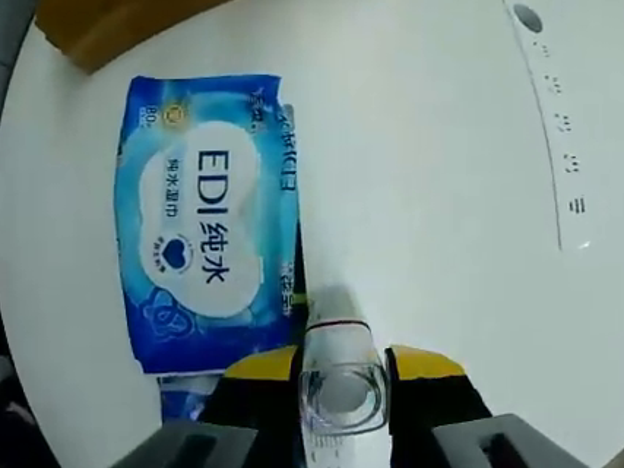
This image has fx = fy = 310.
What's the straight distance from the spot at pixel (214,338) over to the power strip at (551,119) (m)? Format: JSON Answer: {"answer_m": 0.333}
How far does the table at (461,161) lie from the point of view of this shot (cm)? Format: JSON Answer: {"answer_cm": 20.9}
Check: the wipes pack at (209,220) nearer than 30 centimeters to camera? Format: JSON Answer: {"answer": true}
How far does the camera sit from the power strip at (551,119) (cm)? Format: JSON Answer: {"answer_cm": 21.3}
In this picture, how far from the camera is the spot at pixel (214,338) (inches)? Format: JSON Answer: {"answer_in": 6.6}
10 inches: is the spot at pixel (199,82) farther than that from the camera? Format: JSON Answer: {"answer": false}
